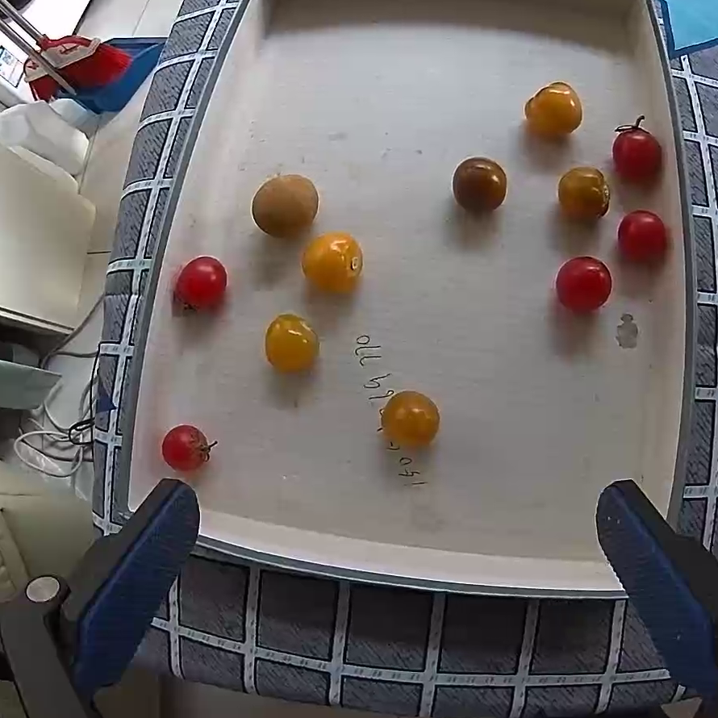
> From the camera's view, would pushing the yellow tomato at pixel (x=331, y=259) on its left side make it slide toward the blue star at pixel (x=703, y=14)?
yes
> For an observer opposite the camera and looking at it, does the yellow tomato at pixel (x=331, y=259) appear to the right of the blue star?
yes
